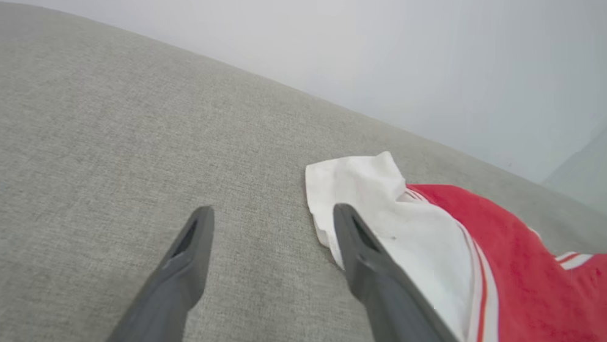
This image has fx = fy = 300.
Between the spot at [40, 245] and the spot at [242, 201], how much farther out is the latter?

6.4 cm.

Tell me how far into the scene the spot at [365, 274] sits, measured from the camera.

8.0 cm.

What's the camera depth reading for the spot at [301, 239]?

18.8 cm.

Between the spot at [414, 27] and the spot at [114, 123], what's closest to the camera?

The spot at [114, 123].

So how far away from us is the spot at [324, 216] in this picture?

20.3 cm.

